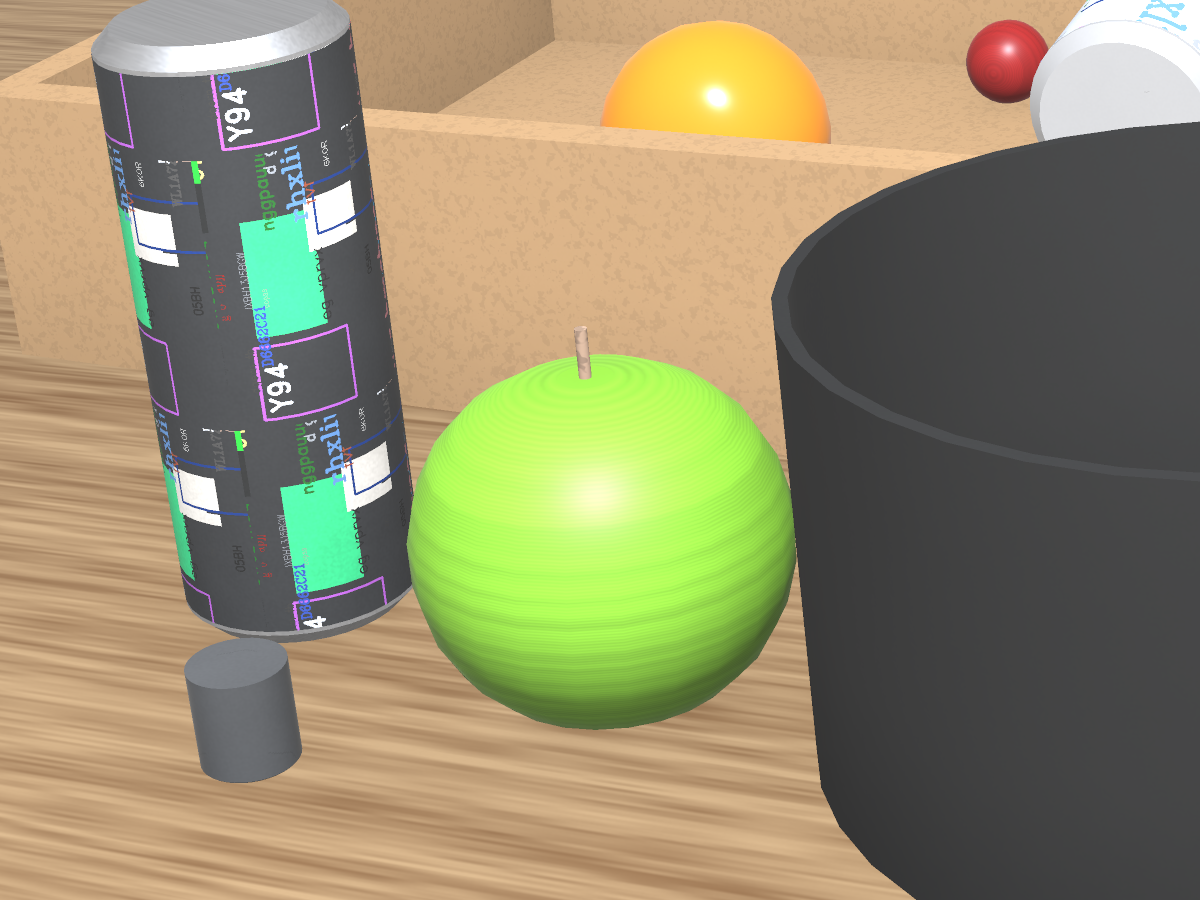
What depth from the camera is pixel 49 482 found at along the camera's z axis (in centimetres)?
69.8

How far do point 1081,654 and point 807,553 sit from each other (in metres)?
0.070

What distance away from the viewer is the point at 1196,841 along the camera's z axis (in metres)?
0.456

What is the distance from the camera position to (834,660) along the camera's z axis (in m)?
0.502

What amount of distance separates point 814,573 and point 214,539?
0.509 ft

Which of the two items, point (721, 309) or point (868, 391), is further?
point (721, 309)

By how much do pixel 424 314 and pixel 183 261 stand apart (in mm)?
142

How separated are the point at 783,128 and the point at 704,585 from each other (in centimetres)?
25.6

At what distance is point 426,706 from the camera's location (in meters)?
0.579

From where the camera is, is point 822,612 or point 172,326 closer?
point 822,612

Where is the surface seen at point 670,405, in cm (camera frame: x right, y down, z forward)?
(1.3, -0.9, 53.8)

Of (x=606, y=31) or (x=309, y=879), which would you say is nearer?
(x=309, y=879)

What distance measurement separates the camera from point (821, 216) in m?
0.641

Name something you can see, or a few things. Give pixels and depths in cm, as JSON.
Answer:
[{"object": "cap", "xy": [243, 710], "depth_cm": 55.1}, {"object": "ball", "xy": [1005, 60], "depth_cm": 87.2}]

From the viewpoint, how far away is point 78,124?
734 millimetres

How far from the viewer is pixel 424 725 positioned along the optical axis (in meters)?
0.572

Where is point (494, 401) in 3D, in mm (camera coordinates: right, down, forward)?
(-20, -9, 547)

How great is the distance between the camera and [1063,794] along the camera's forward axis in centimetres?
46.3
